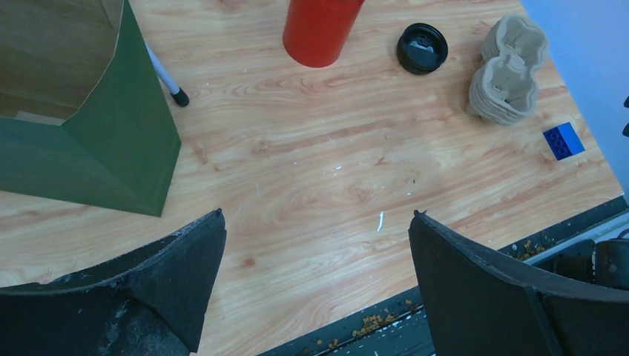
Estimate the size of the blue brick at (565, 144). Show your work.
Physical size ≈ 6.4 cm
Opposite edges: (556, 126), (571, 156)
Size in pixels = √((571 − 556)² + (156 − 126)²) = 34 px
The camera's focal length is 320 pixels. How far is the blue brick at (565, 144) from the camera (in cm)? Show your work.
Distance = focal length × physical size ÷ size in pixels = 320 × 6.4 ÷ 34 = 60.2 cm
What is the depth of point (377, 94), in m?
0.57
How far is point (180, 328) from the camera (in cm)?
10.1
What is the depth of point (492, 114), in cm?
55.3
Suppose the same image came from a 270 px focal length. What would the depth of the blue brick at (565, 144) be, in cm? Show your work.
Distance = focal length × physical size ÷ size in pixels = 270 × 6.4 ÷ 34 = 50.8 cm
